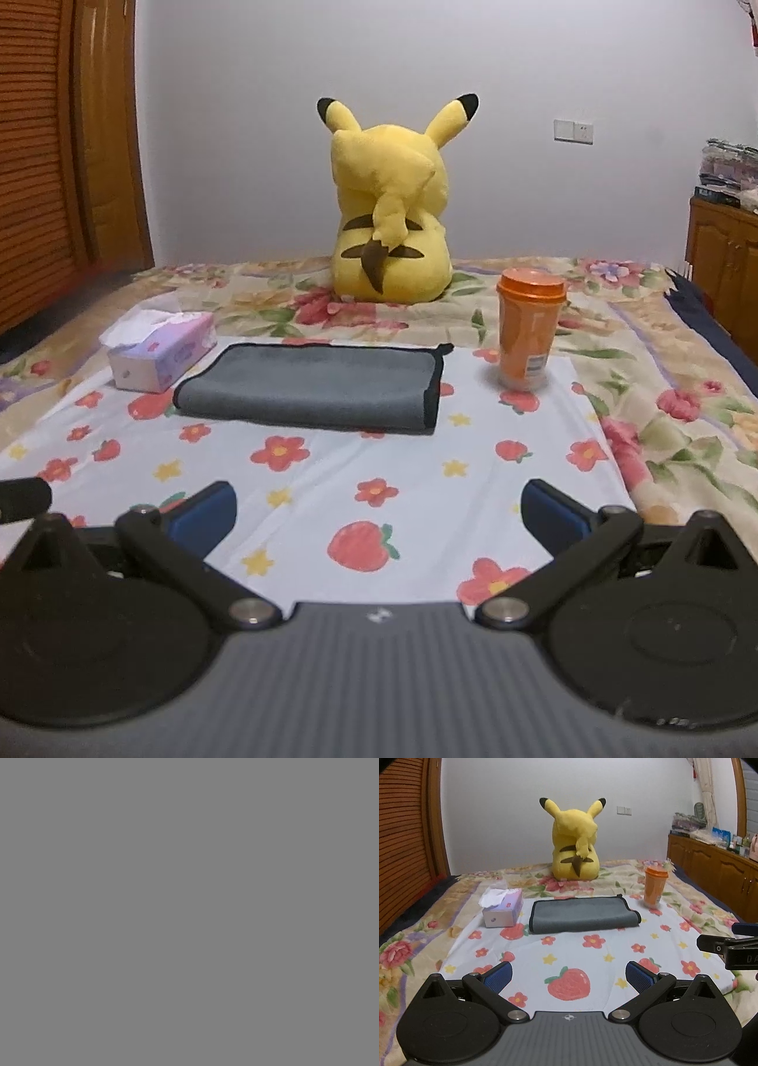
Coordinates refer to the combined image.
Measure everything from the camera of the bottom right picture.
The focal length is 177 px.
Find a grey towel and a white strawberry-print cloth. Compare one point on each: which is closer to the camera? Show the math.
Grey towel: at (582, 914), depth ~ 49.9 cm
White strawberry-print cloth: at (573, 959), depth ~ 36.7 cm
Compare the depths: 36.7 < 49.9
Answer: white strawberry-print cloth
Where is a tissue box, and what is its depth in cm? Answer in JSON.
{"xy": [503, 910], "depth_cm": 45.2}
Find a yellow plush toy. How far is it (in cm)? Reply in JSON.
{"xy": [574, 841], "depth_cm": 75.8}
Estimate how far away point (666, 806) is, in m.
1.507
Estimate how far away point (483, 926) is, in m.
0.477
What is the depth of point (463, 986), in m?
0.082
